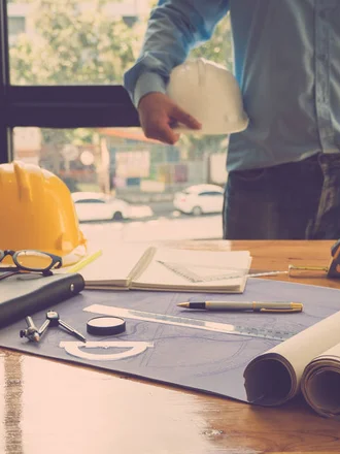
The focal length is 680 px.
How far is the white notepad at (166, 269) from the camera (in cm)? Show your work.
Opposite edges: (84, 266), (248, 271)
Physical size across the view ≈ 27.5 cm
Size in the image = √((248 - 84)² + (271 - 266)²) = 164 px
Depth = focal length × physical size / size in the image = 680 × 27.5 / 164 = 114.0 cm
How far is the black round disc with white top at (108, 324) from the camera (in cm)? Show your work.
Opposite edges: (86, 326), (125, 326)
Physical size across the view ≈ 4.8 cm
Size in the image = 125 - 86 = 39 px
Depth = focal length × physical size / size in the image = 680 × 4.8 / 39 = 83.7 cm
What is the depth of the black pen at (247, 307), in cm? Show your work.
Opposite edges: (177, 306), (302, 307)
Physical size across the view ≈ 16.8 cm
Size in the image = √((302 - 177)² + (307 - 306)²) = 125 px
Depth = focal length × physical size / size in the image = 680 × 16.8 / 125 = 91.4 cm
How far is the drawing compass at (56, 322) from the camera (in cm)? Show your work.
Opposite edges: (20, 337), (84, 336)
Physical size across the view ≈ 7.9 cm
Size in the image = √((84 - 20)² + (337 - 336)²) = 64 px
Depth = focal length × physical size / size in the image = 680 × 7.9 / 64 = 83.9 cm
